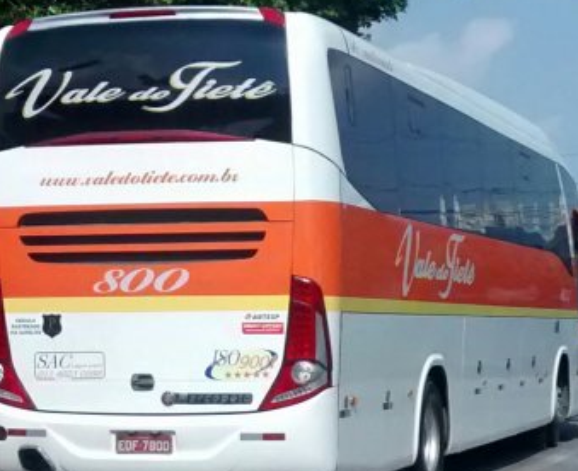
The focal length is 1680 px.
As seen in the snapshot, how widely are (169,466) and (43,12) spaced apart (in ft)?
23.1

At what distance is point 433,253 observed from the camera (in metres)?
15.3

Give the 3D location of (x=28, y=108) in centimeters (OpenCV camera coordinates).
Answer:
(-200, -97, 1284)

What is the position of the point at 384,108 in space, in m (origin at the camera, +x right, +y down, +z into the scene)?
(0.80, -1.06, 14.07)

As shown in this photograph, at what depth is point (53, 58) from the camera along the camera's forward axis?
12852 mm

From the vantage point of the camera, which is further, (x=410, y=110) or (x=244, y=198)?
(x=410, y=110)

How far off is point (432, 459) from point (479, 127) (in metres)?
4.13

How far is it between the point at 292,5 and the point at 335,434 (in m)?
9.31

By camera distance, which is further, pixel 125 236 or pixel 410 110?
pixel 410 110

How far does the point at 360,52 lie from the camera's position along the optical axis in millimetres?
13564

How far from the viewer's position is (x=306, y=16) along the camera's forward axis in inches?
508

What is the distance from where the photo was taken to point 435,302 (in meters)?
15.3

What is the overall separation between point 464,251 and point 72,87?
512 cm

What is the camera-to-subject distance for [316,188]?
1231 centimetres

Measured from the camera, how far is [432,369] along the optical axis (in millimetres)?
15207

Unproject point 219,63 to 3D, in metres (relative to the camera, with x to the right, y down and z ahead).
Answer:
(-0.52, -1.28, 12.57)

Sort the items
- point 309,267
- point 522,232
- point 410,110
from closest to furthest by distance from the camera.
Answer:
point 309,267 → point 410,110 → point 522,232

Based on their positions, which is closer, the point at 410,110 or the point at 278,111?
the point at 278,111

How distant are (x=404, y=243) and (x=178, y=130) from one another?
2711mm

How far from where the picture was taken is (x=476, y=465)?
19.1 metres

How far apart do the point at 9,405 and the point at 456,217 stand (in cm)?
526

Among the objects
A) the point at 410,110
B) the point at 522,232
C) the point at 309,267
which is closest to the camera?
the point at 309,267

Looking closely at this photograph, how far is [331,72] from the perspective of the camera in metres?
12.8
